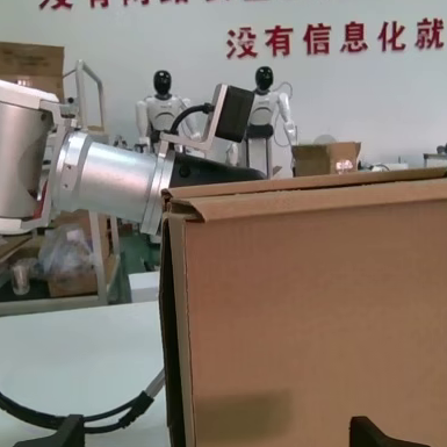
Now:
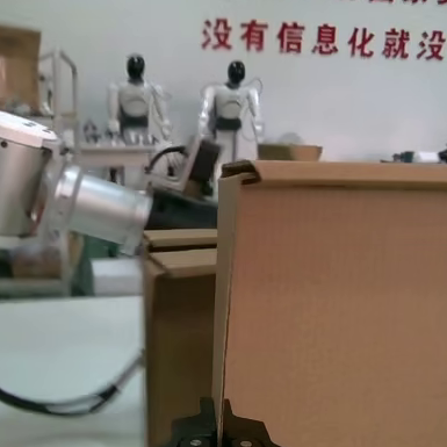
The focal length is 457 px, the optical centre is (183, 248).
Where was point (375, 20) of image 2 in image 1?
[405, 12]
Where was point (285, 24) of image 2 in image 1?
[310, 26]
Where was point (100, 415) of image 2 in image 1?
[130, 429]
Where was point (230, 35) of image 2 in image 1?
[255, 43]
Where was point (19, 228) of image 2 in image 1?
[21, 209]
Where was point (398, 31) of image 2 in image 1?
[431, 21]
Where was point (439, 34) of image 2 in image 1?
out of view
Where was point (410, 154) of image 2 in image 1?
out of view
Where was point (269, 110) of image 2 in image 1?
[302, 114]
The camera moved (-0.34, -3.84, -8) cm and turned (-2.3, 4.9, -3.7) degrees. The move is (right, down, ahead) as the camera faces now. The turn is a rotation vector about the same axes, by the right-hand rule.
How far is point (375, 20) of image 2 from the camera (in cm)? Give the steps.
In image 1: (405, 12)
Lens distortion: too large to triangulate
Estimated depth ≈ 419.7 cm
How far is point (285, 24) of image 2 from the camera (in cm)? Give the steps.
In image 1: (310, 26)
Lens distortion: small
With the camera's turn undone = (310, 26) rotated by (2.3, -4.9, 3.7) degrees = (285, 15)
Shift in y = 15 - 24 = -9 px, too small to triangulate
Estimated depth ≈ 411.4 cm
